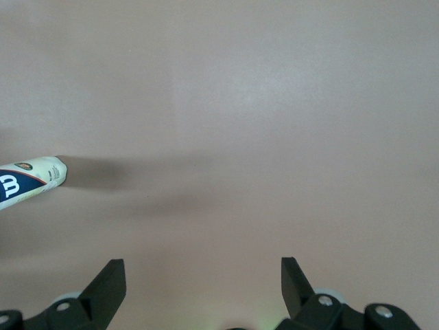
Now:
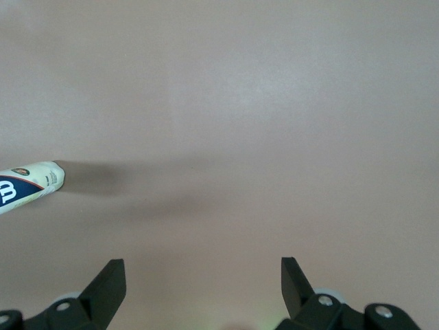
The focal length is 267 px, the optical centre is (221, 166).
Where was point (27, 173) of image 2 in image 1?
[30, 168]
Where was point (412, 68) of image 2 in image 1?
[417, 69]
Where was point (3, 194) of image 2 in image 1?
[6, 189]
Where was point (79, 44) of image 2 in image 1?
[84, 39]
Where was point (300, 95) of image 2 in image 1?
[304, 94]
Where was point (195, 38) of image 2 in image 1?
[200, 34]
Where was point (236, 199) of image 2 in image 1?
[238, 197]
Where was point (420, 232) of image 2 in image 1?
[421, 233]
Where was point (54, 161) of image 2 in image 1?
[57, 156]
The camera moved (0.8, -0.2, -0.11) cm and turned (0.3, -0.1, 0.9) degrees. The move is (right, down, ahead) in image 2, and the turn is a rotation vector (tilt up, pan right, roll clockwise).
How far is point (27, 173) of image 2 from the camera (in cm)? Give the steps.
Match in image 1: (30, 168)
Lens distortion: small
With the camera's turn undone = (30, 168) rotated by (-0.3, 0.1, -0.9) degrees = (31, 172)
Parallax in x = 31 − 27 = 4 px, too small to triangulate
Estimated depth ≈ 51.5 cm
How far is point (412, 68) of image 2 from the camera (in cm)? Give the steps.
Match in image 1: (417, 69)
Lens distortion: small
With the camera's turn undone = (417, 69) rotated by (-0.3, 0.1, -0.9) degrees = (416, 67)
Parallax in x = 416 − 412 = 4 px, too small to triangulate
Estimated depth ≈ 59.0 cm
